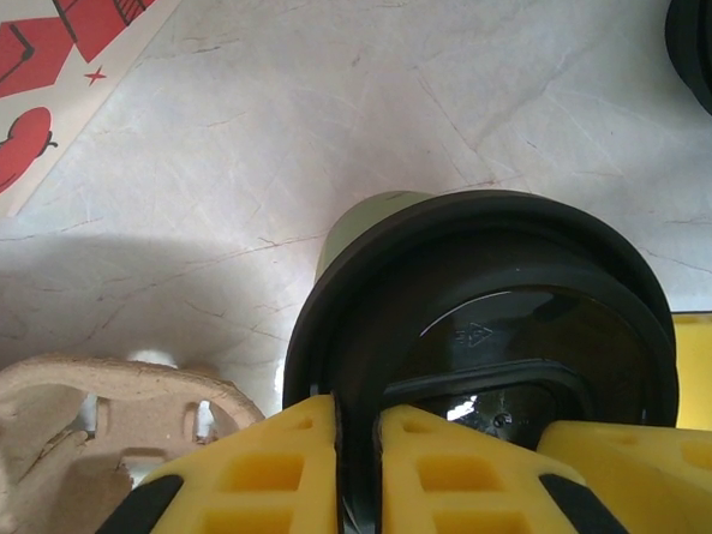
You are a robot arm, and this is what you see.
Prompt: Relative to the gripper, where exactly is the black lid at 496,319: left/right, above/below, ahead/behind? (Unit: inches)
Response: 1 inch to the right, 1 inch up, 0 inches forward.

